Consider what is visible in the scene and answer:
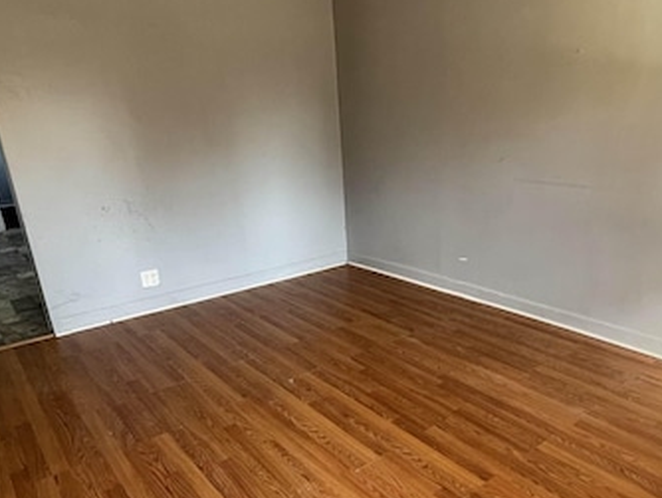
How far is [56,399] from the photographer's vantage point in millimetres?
2515

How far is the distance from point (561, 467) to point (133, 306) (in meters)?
3.02

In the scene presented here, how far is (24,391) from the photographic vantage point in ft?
8.58

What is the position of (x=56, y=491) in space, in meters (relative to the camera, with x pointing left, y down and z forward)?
(1.05, 0.95, 1.82)

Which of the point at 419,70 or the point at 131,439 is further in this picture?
the point at 419,70

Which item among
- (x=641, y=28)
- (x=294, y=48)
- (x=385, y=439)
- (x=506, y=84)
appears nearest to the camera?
(x=385, y=439)

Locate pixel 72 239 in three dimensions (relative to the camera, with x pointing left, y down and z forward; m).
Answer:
(1.69, -0.02, 3.36)

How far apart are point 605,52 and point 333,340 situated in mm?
2129

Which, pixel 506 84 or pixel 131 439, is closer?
pixel 131 439

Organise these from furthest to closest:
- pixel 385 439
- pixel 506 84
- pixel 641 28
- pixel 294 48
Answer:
pixel 294 48
pixel 506 84
pixel 641 28
pixel 385 439

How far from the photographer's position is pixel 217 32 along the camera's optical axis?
3.77 m

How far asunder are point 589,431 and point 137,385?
7.37 feet

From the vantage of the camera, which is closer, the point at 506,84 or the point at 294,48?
the point at 506,84

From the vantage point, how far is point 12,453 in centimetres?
208

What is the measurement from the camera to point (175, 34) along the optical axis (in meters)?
3.60

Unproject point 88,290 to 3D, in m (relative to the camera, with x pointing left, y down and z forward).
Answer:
(1.66, 0.32, 3.45)

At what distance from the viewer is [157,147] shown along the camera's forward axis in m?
3.62

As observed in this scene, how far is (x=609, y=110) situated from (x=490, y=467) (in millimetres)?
1954

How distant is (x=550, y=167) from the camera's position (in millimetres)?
2924

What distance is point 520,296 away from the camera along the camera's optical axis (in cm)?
320

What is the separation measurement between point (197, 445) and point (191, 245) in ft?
6.71

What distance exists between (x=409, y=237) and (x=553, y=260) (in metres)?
1.24

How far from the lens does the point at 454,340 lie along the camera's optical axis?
115 inches
